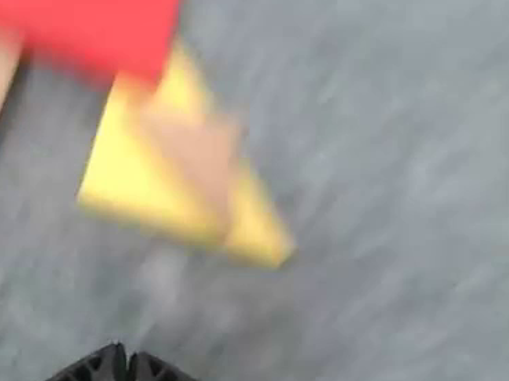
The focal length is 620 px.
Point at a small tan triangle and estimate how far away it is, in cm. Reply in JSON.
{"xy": [203, 147], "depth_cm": 18.3}
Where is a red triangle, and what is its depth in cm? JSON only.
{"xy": [93, 6], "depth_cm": 18.2}
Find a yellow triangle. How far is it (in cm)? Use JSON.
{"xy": [129, 181], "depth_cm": 17.9}
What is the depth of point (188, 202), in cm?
18.3
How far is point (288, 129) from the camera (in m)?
0.212
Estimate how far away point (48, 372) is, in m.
0.170
